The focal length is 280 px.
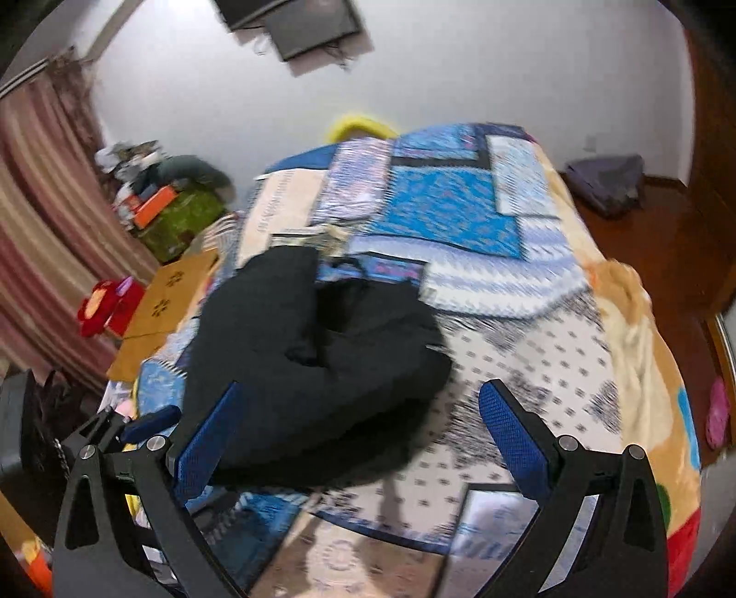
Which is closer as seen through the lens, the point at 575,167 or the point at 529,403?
the point at 529,403

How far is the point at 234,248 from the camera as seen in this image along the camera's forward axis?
607mm

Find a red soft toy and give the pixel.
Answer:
(103, 306)

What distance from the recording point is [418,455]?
0.208m

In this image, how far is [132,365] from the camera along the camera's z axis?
2.008 ft

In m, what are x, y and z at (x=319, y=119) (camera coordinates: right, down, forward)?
(-0.202, -0.926, 1.185)

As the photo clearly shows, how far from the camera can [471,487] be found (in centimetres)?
16.9

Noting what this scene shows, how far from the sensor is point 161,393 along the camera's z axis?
0.388 meters

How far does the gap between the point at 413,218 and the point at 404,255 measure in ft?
0.390

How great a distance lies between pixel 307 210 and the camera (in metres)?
0.602

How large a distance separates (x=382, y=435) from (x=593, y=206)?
1425 millimetres

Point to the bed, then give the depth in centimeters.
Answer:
(529, 331), 25.5 centimeters

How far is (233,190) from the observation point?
157.4cm

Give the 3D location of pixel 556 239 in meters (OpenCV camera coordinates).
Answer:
(0.308, -0.104, 0.358)

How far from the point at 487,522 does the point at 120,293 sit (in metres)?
1.373

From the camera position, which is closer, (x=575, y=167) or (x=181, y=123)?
(x=575, y=167)

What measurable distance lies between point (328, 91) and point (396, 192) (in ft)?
3.170

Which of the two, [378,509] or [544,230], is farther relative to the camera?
[544,230]

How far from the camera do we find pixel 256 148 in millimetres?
1333
